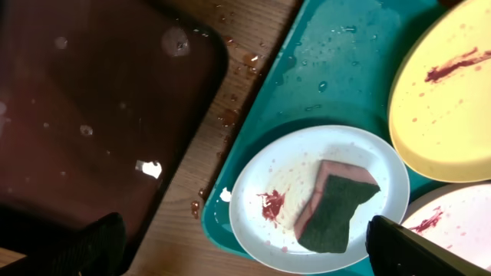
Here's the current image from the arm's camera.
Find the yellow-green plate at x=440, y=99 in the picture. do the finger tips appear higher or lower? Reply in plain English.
In the picture, the finger tips appear lower than the yellow-green plate at x=440, y=99.
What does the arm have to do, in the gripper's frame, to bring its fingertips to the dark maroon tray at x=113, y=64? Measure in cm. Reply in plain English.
The move is 11.6 centimeters to the left, 3.5 centimeters up and 15.2 centimeters forward.
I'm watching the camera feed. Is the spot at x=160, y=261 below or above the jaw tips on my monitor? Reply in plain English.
In the photo, the spot at x=160, y=261 is below the jaw tips.
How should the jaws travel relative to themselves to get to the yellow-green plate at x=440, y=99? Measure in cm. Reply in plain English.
About 18.2 centimeters to the right, 0.4 centimeters up and 15.3 centimeters forward.
